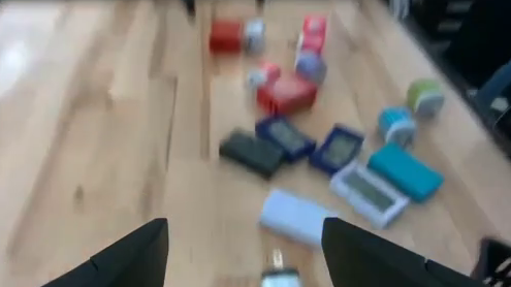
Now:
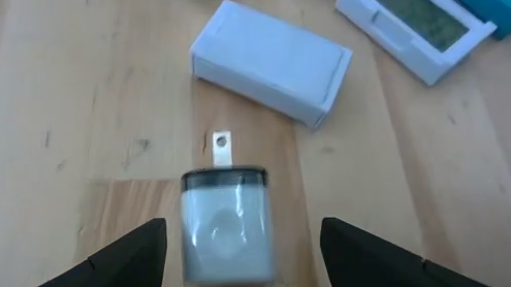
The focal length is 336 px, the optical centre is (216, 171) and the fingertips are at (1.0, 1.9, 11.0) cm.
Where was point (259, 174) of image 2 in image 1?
[295, 272]
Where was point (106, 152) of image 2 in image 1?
[221, 263]
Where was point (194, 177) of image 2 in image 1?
[270, 273]
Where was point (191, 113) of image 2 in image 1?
[260, 243]
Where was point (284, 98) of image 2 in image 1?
[306, 237]
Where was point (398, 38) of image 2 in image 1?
[361, 206]
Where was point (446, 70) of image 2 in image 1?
[386, 223]
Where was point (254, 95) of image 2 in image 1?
[291, 236]
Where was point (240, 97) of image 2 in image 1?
[283, 238]
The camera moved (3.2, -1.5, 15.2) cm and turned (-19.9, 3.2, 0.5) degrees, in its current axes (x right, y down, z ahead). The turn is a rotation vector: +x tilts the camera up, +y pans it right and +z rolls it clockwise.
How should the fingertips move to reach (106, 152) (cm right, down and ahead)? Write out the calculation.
Same point in image 1: (221, 263)
Lens distortion: small
With the camera's turn undone = (221, 263) rotated by (19.9, -3.2, -0.5) degrees = (202, 144)
Parallax in x = 202 - 106 = 96 px
Pixels from centre = 202 - 216 = -14 px
Depth = (focal length * move right - pixels from centre * move ahead) / parallax = (336 * 3.2 - (-14) * 15.2) / 96 = (1075.2 - (-212.8)) / 96 = 1288 / 96 = 13.4 cm
Right of the camera = (x - centre x) * depth / focal length = (106 - 216) * 13.4 / 336 = -4.4 cm
Down from the camera = (y - centre y) * depth / focal length = (152 - 171) * 13.4 / 336 = -0.8 cm
From the fingertips = (right, down, depth) - fingertips = (-4.4, -0.8, 13.4) - (1.0, 1.9, 11.0) = (-5.4, -2.7, 2.4) cm
Would the fingertips close on that exact spot? no
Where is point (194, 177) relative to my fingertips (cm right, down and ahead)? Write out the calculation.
Same point in image 1: (270, 273)
Lens distortion: small
With the camera's turn undone = (270, 273) rotated by (19.9, -3.2, -0.5) degrees = (249, 153)
Parallax in x = 249 - 194 = 55 px
Pixels from centre = 249 - 216 = 33 px
Depth = (focal length * move right - pixels from centre * move ahead) / parallax = (336 * 3.2 - 33 * 15.2) / 55 = (1075.2 - 501.6) / 55 = 573.6 / 55 = 10.4 cm
Right of the camera = (x - centre x) * depth / focal length = (194 - 216) * 10.4 / 336 = -0.7 cm
Down from the camera = (y - centre y) * depth / focal length = (177 - 171) * 10.4 / 336 = 0.2 cm
From the fingertips = (right, down, depth) - fingertips = (-0.7, 0.2, 10.4) - (1.0, 1.9, 11.0) = (-1.7, -1.7, -0.6) cm
Would the fingertips close on that exact spot? maybe
